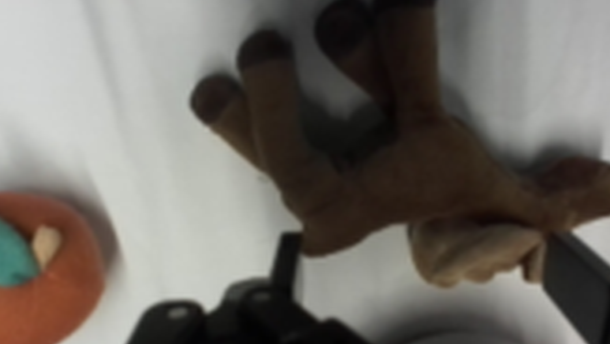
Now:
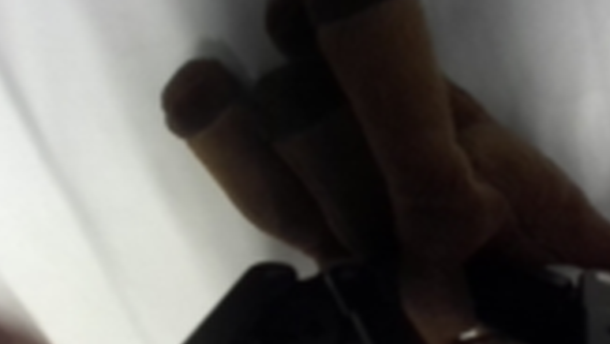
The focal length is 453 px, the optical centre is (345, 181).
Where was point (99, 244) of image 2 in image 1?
[162, 156]
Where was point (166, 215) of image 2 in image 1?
[214, 144]
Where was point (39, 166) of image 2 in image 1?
[132, 96]
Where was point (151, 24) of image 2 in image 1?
[232, 19]
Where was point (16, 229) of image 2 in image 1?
[105, 136]
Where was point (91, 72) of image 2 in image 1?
[184, 41]
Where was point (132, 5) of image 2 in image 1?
[222, 4]
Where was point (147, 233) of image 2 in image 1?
[198, 154]
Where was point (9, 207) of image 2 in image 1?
[104, 120]
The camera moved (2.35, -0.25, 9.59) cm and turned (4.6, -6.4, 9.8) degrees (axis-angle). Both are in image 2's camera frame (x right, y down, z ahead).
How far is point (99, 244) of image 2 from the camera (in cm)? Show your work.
Same point in image 1: (162, 156)
Lens distortion: small
Without the rotation = (162, 156) rotated by (-4.6, 6.4, -9.8) degrees = (220, 219)
Shift in x = 220 - 99 = 121 px
Pixels from centre = 220 - 345 = -125 px
Depth = (focal length · move right - pixels from centre · move ahead) / shift = (453 · 2.35 - (-125) · 9.59) / 121 = (1064.55 - (-1198.75)) / 121 = 2263.3 / 121 = 18.7 cm
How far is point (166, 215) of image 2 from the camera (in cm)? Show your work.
Same point in image 1: (214, 144)
Lens distortion: small
Without the rotation = (214, 144) rotated by (-4.6, 6.4, -9.8) degrees = (266, 199)
Shift in x = 266 - 166 = 100 px
Pixels from centre = 266 - 345 = -79 px
Depth = (focal length · move right - pixels from centre · move ahead) / shift = (453 · 2.35 - (-79) · 9.59) / 100 = (1064.55 - (-757.61)) / 100 = 1822.16 / 100 = 18.2 cm
